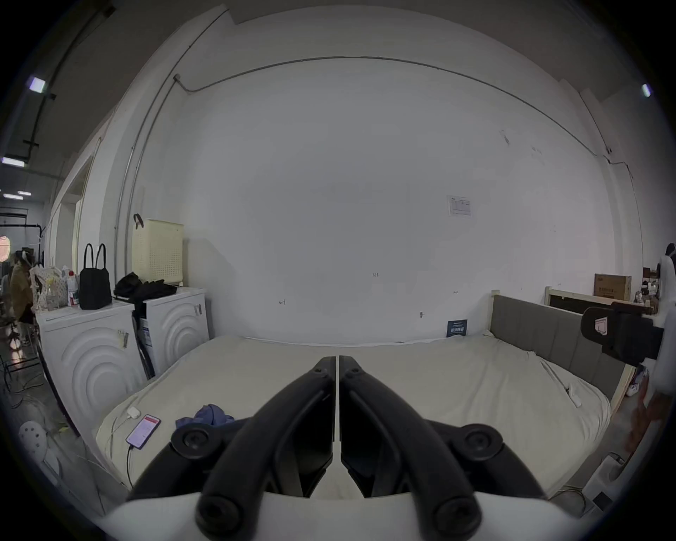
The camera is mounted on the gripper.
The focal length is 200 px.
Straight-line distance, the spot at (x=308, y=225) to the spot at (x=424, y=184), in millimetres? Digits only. 890
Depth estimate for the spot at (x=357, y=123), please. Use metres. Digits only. 1.276
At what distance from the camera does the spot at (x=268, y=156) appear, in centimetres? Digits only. 132.4
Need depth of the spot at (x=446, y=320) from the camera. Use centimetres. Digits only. 129.8
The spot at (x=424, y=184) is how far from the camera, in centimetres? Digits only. 127.2
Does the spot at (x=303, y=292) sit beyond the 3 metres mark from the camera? nope
